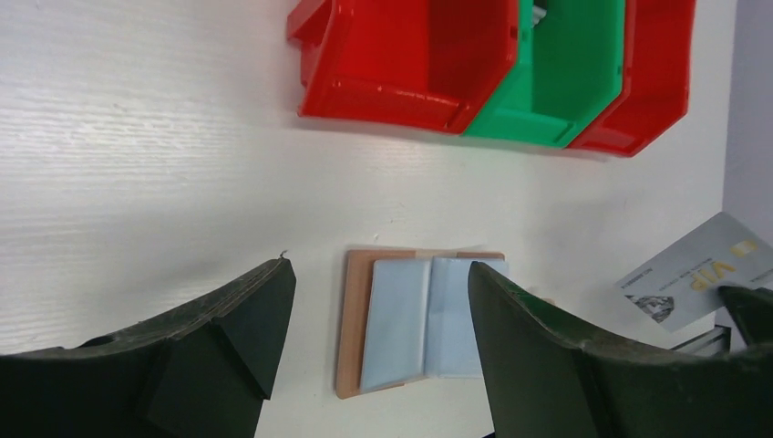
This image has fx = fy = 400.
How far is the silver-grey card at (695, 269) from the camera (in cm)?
27.5
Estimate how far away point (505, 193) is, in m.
0.36
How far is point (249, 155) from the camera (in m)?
0.23
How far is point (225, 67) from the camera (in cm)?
22.4
